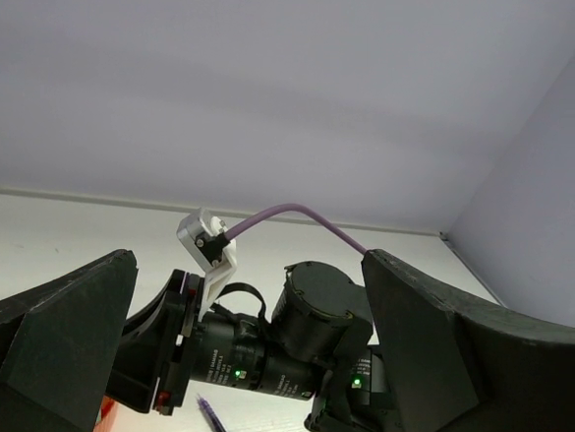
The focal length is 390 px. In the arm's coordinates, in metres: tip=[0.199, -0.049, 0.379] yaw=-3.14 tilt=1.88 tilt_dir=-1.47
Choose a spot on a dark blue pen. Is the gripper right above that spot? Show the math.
Dark blue pen: pixel (208, 414)
Going straight down, the gripper lands: below the image
Gap right in the image ≈ 0.045 m
Gap up in the image ≈ 0.145 m
Image right, in the arm's axes = (cos(yaw), sin(yaw)) = (cos(-3.14), sin(-3.14)) = (-1.000, -0.002)
Image up, in the arm's axes = (-sin(yaw), cos(yaw)) = (0.002, -1.000)
Move = gap right × image right + gap up × image up = 0.045 × (-1.000, -0.002) + 0.145 × (0.002, -1.000) = (-0.045, -0.145) m
Target = tip + move = (0.199, -0.049) + (-0.045, -0.145) = (0.154, -0.194) m
Distance to move = √((-0.045)² + (-0.145)²) = 0.152 m
Lined up (within 0.02 m)? 0.152 ≥ 0.02, so no
